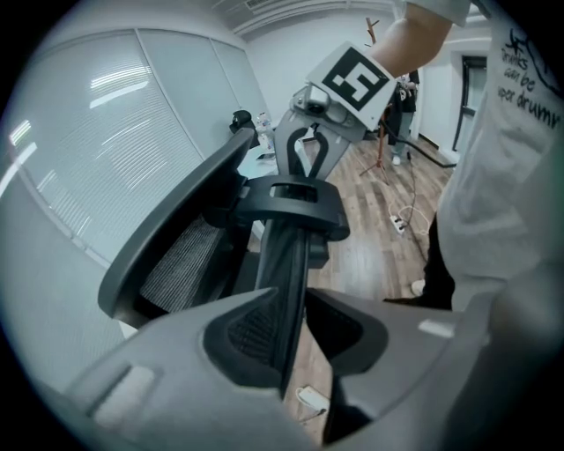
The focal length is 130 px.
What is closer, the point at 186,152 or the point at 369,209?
the point at 186,152

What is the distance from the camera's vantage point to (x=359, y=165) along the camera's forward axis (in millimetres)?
1994

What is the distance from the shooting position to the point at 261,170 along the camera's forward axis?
0.891 metres

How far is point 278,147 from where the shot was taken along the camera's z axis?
162 millimetres

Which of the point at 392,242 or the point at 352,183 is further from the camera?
the point at 352,183

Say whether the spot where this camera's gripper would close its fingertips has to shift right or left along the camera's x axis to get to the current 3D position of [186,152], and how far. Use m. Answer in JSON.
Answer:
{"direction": "left", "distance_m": 0.894}

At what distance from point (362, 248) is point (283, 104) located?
3394 millimetres

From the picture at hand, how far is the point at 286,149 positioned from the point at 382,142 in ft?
6.338

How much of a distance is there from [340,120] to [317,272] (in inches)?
48.13

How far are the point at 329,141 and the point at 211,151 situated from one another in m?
1.572

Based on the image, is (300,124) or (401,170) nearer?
(300,124)

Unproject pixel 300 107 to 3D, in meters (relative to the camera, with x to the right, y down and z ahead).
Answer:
(0.019, -0.146, 0.131)

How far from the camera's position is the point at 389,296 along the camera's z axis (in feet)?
2.748

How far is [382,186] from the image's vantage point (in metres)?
1.549

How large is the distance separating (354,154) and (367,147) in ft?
1.510

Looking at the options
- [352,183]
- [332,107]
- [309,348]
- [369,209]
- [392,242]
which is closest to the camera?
[332,107]

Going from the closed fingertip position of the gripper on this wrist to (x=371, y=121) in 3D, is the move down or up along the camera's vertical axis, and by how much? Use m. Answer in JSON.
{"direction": "up", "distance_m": 0.176}

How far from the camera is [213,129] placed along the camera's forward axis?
1.220m

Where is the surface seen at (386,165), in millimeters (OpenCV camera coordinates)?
(1709, -1033, 1796)

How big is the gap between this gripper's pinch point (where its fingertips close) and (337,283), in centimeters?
115.3

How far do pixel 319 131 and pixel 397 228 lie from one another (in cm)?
147.1

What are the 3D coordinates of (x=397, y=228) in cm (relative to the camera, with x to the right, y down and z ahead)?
(115.4, 2.2, 111.5)

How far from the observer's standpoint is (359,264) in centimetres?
109.5

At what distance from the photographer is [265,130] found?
193.8cm

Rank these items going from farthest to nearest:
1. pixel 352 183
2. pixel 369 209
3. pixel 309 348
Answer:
pixel 352 183
pixel 369 209
pixel 309 348

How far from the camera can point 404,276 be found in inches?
34.32

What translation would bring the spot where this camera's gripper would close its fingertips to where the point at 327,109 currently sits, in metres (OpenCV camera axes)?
(0.043, -0.193, 0.014)
